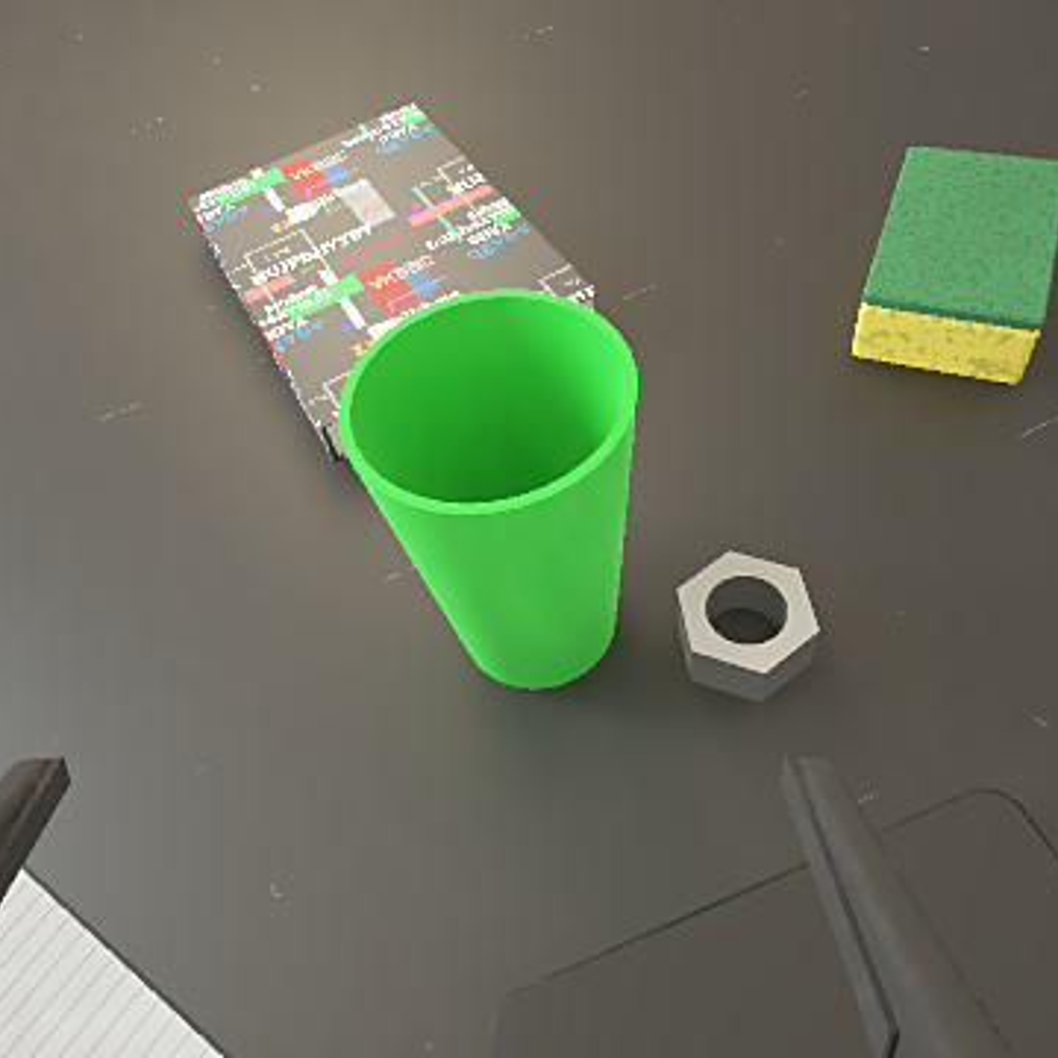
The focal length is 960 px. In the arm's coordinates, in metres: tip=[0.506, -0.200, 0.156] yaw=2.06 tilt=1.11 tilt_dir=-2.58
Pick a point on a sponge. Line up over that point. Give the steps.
Sponge: at (965, 263)
Going straight down, the gripper lands at: (566, 1017)
Error right in the image ≈ 0.157 m
Error up in the image ≈ 0.242 m
Image right, in the arm's axes = (cos(yaw), sin(yaw)) = (cos(2.06), sin(2.06)) = (-0.470, 0.883)
Image up, in the arm's axes = (-sin(yaw), cos(yaw)) = (-0.883, -0.470)
Move = error right · image right + error up · image up = 0.157 · (-0.470, 0.883) + 0.242 · (-0.883, -0.470) = (-0.287, 0.025) m
Goal = tip + move = (0.506, -0.200) + (-0.287, 0.025) = (0.219, -0.175) m
Length of the move = √((-0.287)² + 0.025²) = 0.288 m
Lined up to begin with (within 0.02 m)? 0.288 ≥ 0.02, so no
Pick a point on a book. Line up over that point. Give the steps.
Book: at (368, 248)
Going straight down, the gripper lands at: (566, 1017)
Error right in the image ≈ -0.076 m
Error up in the image ≈ 0.308 m
Image right, in the arm's axes = (cos(yaw), sin(yaw)) = (cos(2.06), sin(2.06)) = (-0.470, 0.883)
Image up, in the arm's axes = (-sin(yaw), cos(yaw)) = (-0.883, -0.470)
Move = error right · image right + error up · image up = -0.076 · (-0.470, 0.883) + 0.308 · (-0.883, -0.470) = (-0.236, -0.212) m
Goal = tip + move = (0.506, -0.200) + (-0.236, -0.212) = (0.270, -0.412) m
Length of the move = √((-0.236)² + (-0.212)²) = 0.317 m
Lined up to begin with (within 0.02 m)? 0.317 ≥ 0.02, so no
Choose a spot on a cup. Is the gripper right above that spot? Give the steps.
Cup: at (492, 436)
Going straight down, the gripper lands at: (566, 1017)
Error right in the image ≈ -0.012 m
Error up in the image ≈ 0.154 m
Image right, in the arm's axes = (cos(yaw), sin(yaw)) = (cos(2.06), sin(2.06)) = (-0.470, 0.883)
Image up, in the arm's axes = (-sin(yaw), cos(yaw)) = (-0.883, -0.470)
Move = error right · image right + error up · image up = -0.012 · (-0.470, 0.883) + 0.154 · (-0.883, -0.470) = (-0.130, -0.083) m
Goal = tip + move = (0.506, -0.200) + (-0.130, -0.083) = (0.376, -0.283) m
Length of the move = √((-0.130)² + (-0.083)²) = 0.154 m
Lined up (within 0.02 m)? 0.154 ≥ 0.02, so no
